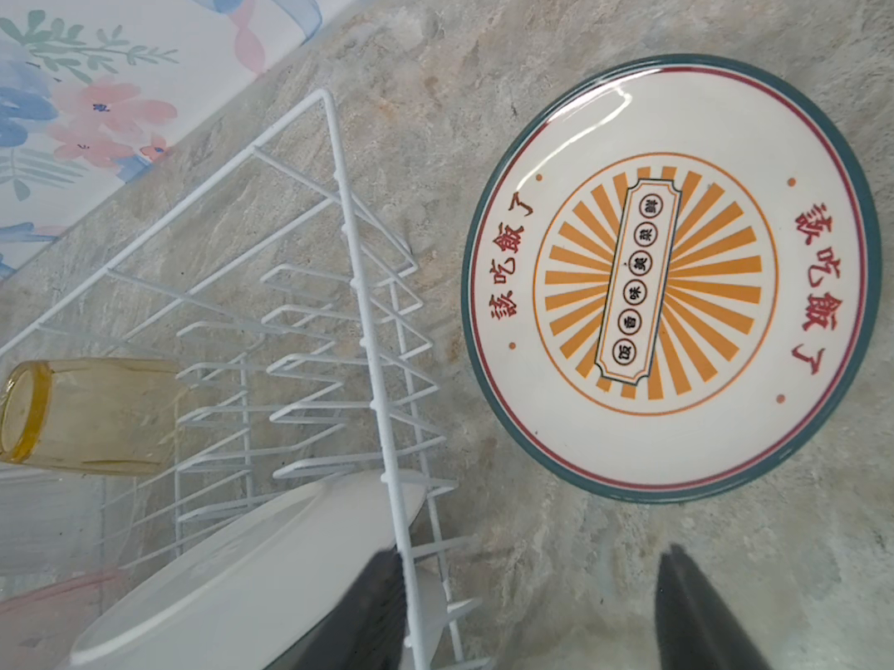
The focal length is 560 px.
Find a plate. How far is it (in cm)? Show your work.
Position in the image: (674, 286)
Edge pixels: (671, 56), (671, 501)
Apparent size = 501 - 56 = 445 px
Physical size ≈ 19.5 cm
Distance = focal length · physical size / apparent size = 560 · 19.5 / 445 = 24.5 cm
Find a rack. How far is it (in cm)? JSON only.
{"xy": [292, 335], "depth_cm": 42.3}
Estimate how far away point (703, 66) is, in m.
0.267
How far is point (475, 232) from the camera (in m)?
0.313
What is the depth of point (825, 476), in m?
0.234
